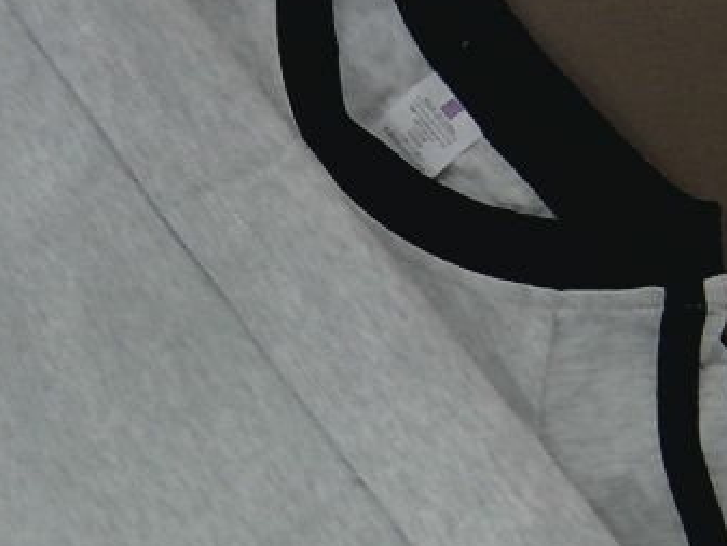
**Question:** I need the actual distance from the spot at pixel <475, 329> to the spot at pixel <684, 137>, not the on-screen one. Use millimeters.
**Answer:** I'd say 81 mm.

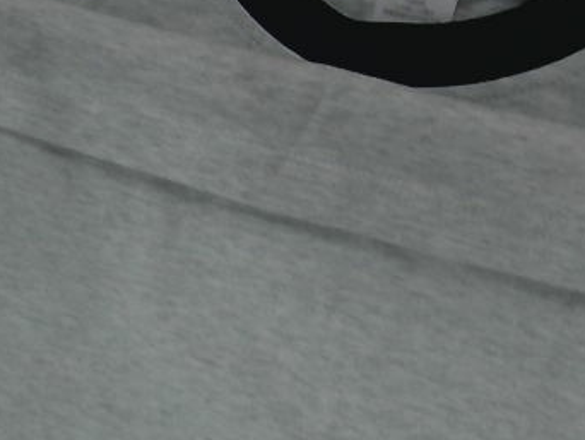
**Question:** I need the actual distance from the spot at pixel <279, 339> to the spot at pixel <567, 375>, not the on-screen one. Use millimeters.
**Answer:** I'd say 97 mm.

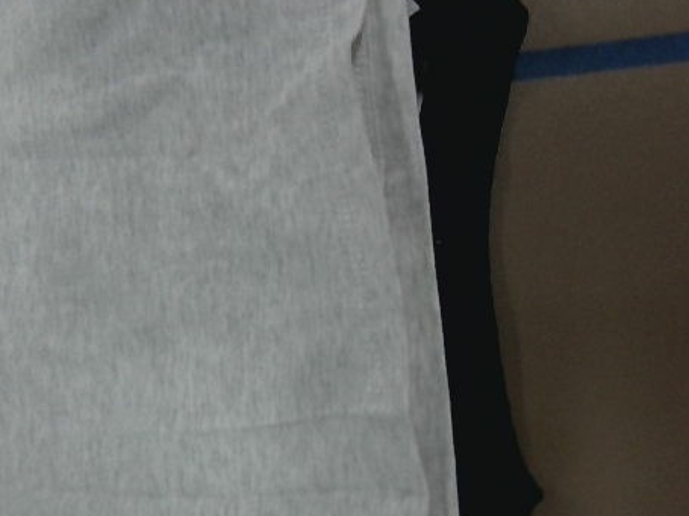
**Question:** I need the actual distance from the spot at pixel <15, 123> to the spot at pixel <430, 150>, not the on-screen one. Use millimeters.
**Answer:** I'd say 158 mm.

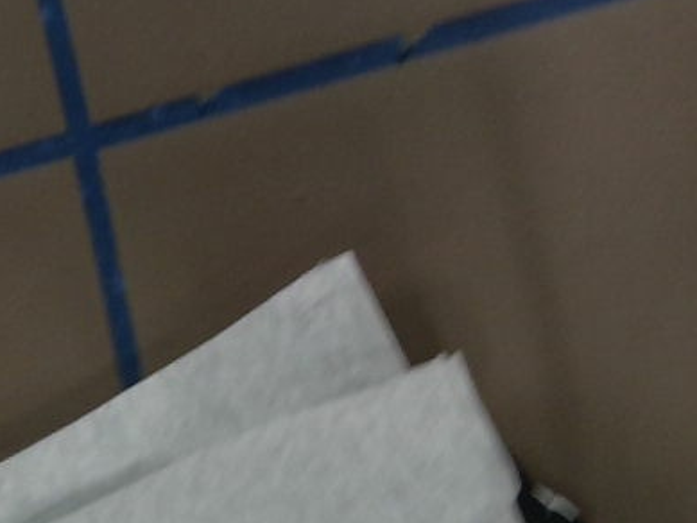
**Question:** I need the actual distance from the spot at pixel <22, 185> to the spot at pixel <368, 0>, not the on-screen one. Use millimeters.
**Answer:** I'd say 147 mm.

